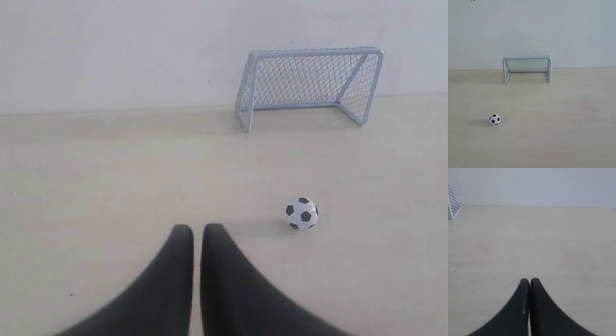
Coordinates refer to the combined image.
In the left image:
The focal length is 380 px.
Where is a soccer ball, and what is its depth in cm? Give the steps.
Location: (302, 213)
Edge pixels: (285, 213), (319, 213)
Apparent size = 319 - 285 = 34 px
True size: about 3.3 cm
Distance = focal length * true size / apparent size = 380 * 3.3 / 34 = 36.9 cm
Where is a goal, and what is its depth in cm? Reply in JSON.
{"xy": [310, 84], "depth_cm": 68.8}
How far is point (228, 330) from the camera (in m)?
0.061
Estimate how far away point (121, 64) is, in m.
0.632
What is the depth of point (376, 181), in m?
0.493
